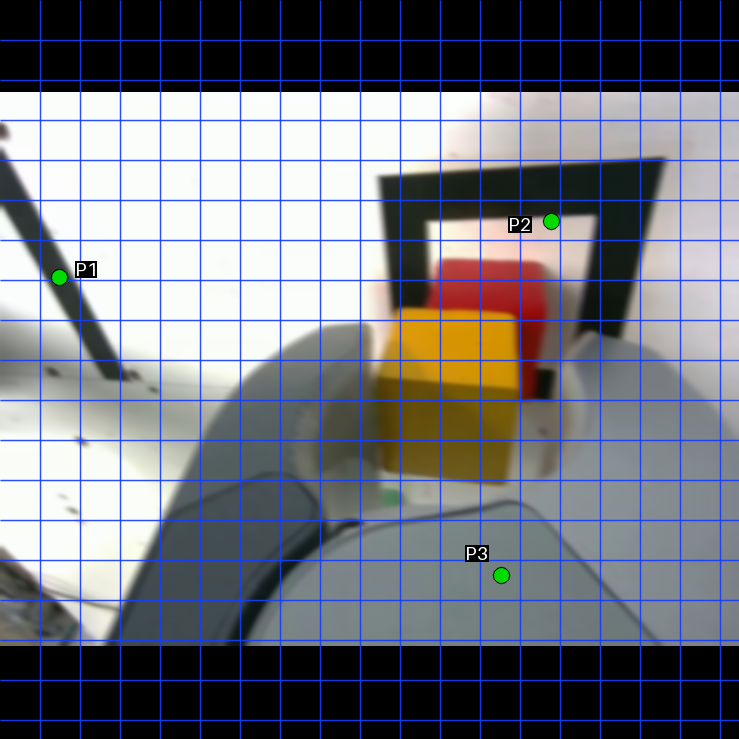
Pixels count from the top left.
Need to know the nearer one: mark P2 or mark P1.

Mark P2.

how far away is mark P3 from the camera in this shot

5.3 cm.

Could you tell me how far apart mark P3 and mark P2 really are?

14.8 cm.

